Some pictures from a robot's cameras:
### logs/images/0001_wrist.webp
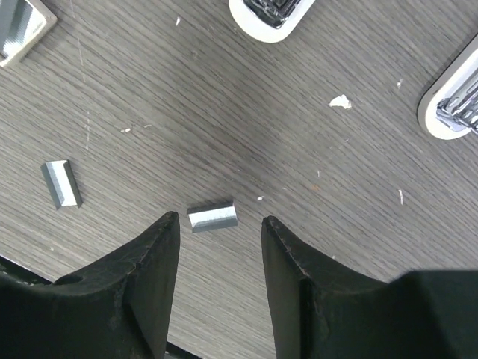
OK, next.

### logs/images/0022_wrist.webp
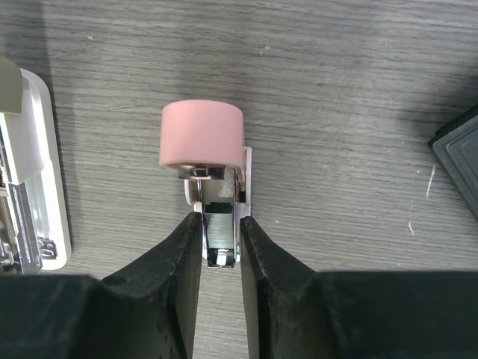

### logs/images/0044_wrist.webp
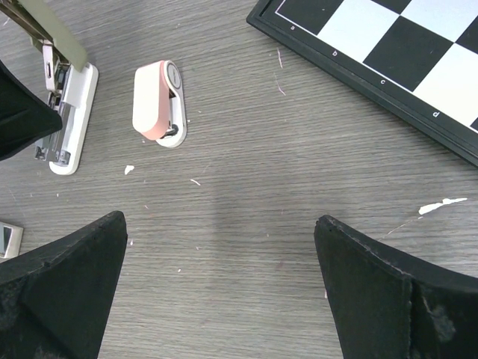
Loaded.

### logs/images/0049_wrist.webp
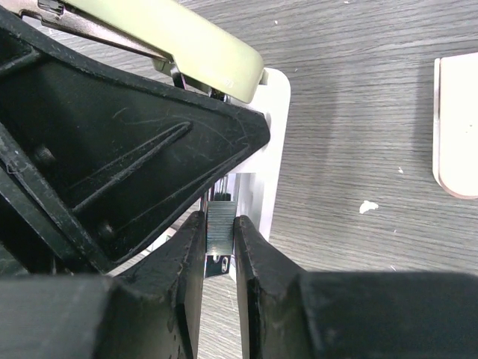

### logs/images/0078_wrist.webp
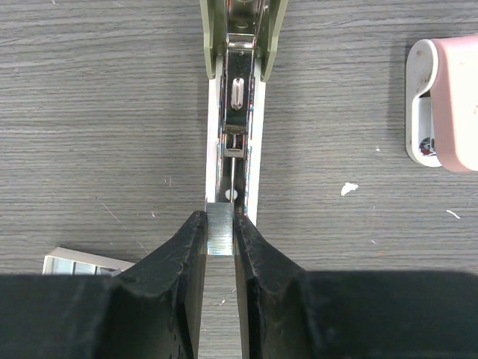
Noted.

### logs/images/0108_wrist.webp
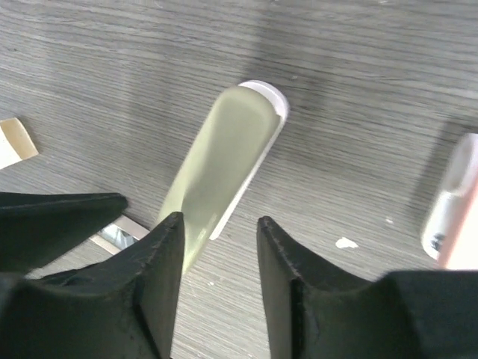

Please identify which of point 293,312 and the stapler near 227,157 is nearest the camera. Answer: Point 293,312 sits closer.
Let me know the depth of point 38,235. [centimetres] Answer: It's 15.4 cm away.
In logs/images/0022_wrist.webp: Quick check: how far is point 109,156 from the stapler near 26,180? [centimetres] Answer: About 3.7 cm, straight-line.
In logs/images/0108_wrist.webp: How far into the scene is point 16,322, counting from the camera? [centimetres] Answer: Its depth is about 3.3 cm.
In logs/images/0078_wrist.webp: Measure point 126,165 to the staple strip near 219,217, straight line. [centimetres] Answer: That's roughly 7.0 cm.
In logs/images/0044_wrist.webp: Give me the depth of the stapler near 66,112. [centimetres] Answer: 27.5 cm from the camera.
